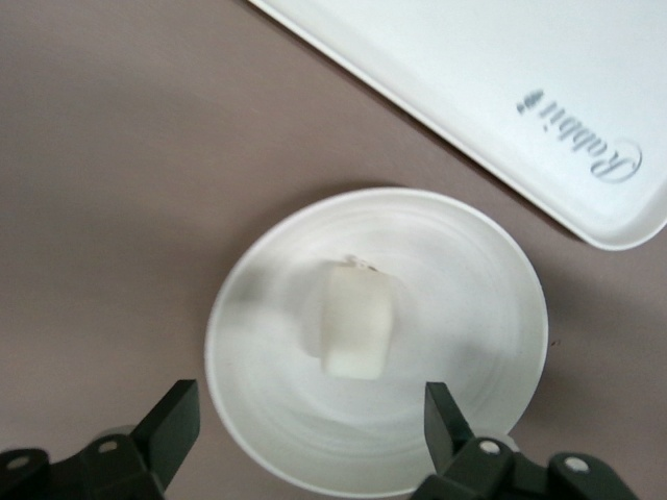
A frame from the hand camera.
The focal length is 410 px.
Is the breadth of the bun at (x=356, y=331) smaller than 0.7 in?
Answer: no
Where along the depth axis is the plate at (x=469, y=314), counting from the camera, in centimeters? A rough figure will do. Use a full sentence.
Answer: The plate at (x=469, y=314) lies at roughly 26 cm from the camera.
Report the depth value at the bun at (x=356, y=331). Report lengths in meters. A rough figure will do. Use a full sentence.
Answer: From the viewpoint of this photo, the bun at (x=356, y=331) is 0.23 m away.
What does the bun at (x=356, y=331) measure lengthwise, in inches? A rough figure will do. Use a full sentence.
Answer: The maximum extent of the bun at (x=356, y=331) is roughly 3 in.
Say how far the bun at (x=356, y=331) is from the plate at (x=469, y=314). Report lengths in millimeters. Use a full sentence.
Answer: In the real scene, the bun at (x=356, y=331) and the plate at (x=469, y=314) are separated by 77 mm, point to point.
